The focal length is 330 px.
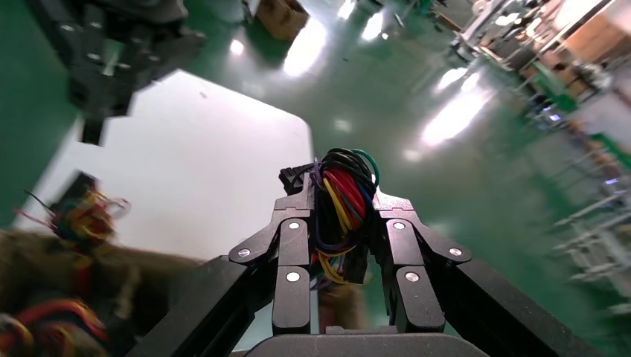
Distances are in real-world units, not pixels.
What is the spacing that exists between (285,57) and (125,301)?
234.7 cm

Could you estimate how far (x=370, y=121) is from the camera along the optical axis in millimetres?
2453

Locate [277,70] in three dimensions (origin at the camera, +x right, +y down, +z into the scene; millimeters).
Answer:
(-277, -783, 2267)

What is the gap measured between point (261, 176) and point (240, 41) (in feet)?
5.897

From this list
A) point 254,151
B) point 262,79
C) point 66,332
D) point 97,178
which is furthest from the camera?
point 262,79

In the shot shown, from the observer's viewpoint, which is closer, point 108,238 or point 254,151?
point 108,238

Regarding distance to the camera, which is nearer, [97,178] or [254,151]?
[97,178]

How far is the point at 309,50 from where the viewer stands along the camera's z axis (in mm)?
2641

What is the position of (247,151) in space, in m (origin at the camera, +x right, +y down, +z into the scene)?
(-0.176, -0.077, 0.815)

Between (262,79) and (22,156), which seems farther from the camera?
(262,79)

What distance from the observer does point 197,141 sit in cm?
76.0

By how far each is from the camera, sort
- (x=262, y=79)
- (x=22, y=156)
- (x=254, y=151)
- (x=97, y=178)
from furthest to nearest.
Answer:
(x=262, y=79)
(x=22, y=156)
(x=254, y=151)
(x=97, y=178)

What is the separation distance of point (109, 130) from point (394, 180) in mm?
1780

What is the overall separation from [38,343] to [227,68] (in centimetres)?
198.3

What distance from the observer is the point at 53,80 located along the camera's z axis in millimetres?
1428

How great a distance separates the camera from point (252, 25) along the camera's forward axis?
2.447m

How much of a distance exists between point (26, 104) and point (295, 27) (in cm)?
173.6

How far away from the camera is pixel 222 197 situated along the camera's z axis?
70.2 cm

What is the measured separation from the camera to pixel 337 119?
225.9cm

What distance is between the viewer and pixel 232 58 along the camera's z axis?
2.095m

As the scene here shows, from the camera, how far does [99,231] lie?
28.2 cm

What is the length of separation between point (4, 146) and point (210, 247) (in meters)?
1.129

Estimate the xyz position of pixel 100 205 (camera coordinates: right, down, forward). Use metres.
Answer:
(-0.185, 0.020, 0.275)
